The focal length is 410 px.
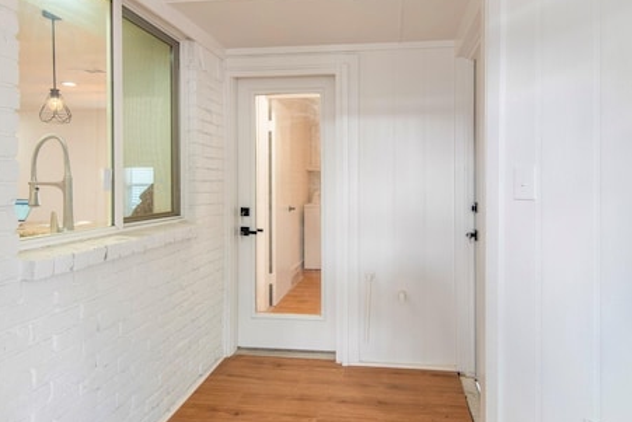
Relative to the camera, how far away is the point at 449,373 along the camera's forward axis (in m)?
2.68

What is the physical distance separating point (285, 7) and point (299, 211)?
140 centimetres

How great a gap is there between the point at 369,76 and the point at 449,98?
55 cm

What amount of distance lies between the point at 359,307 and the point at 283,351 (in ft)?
2.29

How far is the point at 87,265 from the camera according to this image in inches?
61.9

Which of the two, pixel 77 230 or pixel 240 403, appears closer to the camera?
pixel 77 230

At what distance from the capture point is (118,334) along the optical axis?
1.83 meters

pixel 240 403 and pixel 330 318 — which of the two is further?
pixel 330 318

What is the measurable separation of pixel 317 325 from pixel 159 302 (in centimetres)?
124

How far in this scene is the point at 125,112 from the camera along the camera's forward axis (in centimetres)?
208

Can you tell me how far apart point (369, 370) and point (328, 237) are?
938 mm

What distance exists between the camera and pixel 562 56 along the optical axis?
4.64 ft

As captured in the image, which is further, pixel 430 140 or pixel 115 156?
pixel 430 140

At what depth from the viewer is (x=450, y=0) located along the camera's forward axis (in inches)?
82.6

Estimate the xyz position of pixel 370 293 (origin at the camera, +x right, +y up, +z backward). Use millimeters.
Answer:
(382, -570, -2811)

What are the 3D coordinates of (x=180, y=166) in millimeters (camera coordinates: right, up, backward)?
(-819, 272, -2562)

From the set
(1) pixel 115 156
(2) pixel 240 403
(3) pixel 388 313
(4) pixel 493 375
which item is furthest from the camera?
(3) pixel 388 313

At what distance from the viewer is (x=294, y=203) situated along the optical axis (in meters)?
3.10

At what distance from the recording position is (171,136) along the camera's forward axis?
2.50 m

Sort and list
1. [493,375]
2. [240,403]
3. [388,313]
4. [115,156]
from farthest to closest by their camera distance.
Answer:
[388,313] → [240,403] → [115,156] → [493,375]

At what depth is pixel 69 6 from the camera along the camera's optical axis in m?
1.74

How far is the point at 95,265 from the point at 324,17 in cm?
174

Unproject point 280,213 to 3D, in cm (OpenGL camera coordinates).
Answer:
(-26, -2, -312)
